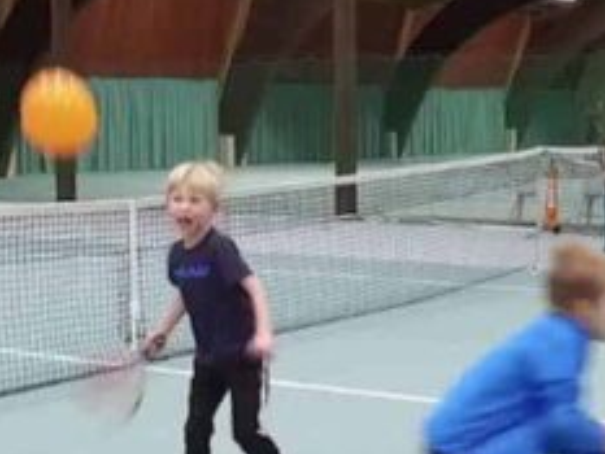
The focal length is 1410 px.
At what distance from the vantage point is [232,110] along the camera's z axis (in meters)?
32.8

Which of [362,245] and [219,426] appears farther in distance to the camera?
[362,245]

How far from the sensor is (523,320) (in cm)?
1112

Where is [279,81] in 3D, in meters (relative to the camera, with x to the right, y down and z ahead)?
(-0.54, -3.53, 34.39)

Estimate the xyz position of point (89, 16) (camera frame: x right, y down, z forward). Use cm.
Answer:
(-464, -463, 3153)

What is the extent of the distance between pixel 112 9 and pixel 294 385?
80.4 feet

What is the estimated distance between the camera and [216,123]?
112ft

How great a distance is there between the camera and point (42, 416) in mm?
7868

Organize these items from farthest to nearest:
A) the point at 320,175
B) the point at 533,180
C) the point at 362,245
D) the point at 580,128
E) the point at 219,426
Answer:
the point at 580,128 > the point at 320,175 > the point at 533,180 > the point at 362,245 > the point at 219,426

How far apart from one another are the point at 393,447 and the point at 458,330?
3655 millimetres

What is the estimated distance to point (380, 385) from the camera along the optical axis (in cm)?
857

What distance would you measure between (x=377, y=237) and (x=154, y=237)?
2.83 metres

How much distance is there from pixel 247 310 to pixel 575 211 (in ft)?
51.5

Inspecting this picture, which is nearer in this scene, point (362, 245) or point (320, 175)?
point (362, 245)

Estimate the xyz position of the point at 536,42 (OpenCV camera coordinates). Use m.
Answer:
(7.31, -5.76, 43.63)

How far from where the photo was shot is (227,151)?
3288 centimetres

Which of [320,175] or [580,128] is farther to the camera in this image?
[580,128]

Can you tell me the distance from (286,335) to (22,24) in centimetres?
2029

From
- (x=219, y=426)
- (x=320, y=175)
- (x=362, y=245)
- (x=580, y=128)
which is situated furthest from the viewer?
(x=580, y=128)

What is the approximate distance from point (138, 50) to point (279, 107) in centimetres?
411

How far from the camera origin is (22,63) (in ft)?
97.1

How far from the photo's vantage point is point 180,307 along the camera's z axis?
5592 mm

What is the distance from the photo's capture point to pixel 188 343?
33.2ft
